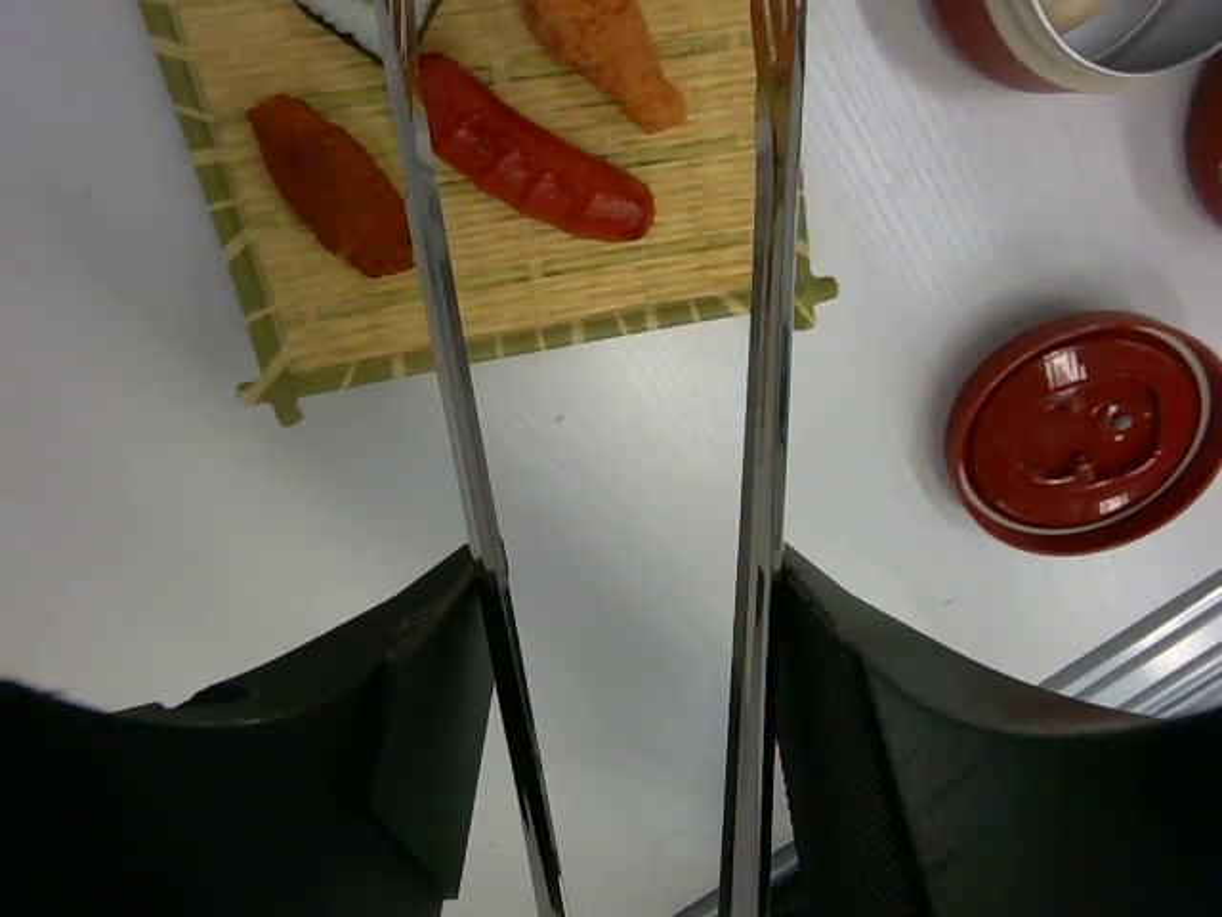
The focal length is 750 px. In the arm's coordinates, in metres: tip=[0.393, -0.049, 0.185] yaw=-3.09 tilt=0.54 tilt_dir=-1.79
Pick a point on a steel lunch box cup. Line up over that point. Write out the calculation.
Steel lunch box cup: pixel (1117, 46)
Going straight down, the gripper lands at: (567, 365)
Offset right in the image: about 0.216 m
Offset up in the image: about 0.117 m
Image right, in the arm's axes = (cos(yaw), sin(yaw)) = (cos(-3.09), sin(-3.09)) = (-0.999, -0.052)
Image up, in the arm's axes = (-sin(yaw), cos(yaw)) = (0.052, -0.999)
Move = offset right * image right + offset up * image up = 0.216 * (-0.999, -0.052) + 0.117 * (0.052, -0.999) = (-0.210, -0.128) m
New position = tip + move = (0.393, -0.049) + (-0.210, -0.128) = (0.183, -0.177) m
Length of the move = sqrt((-0.210)^2 + (-0.128)^2) = 0.246 m
Lined up before the move (within 0.02 m)? 0.246 >= 0.02, so no
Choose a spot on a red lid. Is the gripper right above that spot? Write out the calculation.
Red lid: pixel (1083, 434)
Going straight down, the gripper lands at: (567, 365)
Offset right in the image: about 0.236 m
Offset up in the image: about -0.041 m
Image right, in the arm's axes = (cos(yaw), sin(yaw)) = (cos(-3.09), sin(-3.09)) = (-0.999, -0.052)
Image up, in the arm's axes = (-sin(yaw), cos(yaw)) = (0.052, -0.999)
Move = offset right * image right + offset up * image up = 0.236 * (-0.999, -0.052) + (-0.041) * (0.052, -0.999) = (-0.238, 0.029) m
New position = tip + move = (0.393, -0.049) + (-0.238, 0.029) = (0.155, -0.020) m
Length of the move = sqrt((-0.238)^2 + 0.029^2) = 0.240 m
Lined up (within 0.02 m)? 0.240 >= 0.02, so no
